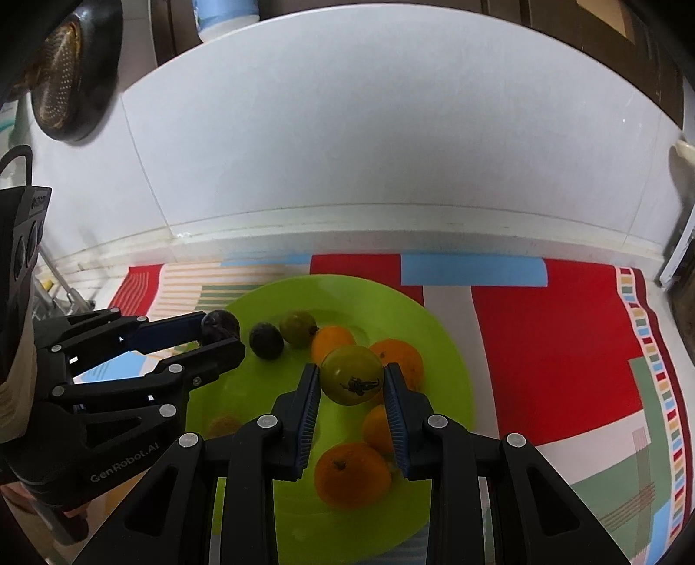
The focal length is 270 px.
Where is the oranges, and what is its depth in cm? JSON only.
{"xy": [351, 475], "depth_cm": 10.7}
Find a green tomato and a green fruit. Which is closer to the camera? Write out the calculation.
Green tomato: at (352, 375), depth ≈ 10.6 cm
Green fruit: at (298, 328), depth ≈ 18.9 cm
Comparison: 10.6 < 18.9
Closer: green tomato
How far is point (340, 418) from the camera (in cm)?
16.2
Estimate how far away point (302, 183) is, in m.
0.223
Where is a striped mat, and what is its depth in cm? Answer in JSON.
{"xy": [543, 348], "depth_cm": 17.9}
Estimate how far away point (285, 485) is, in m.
0.131
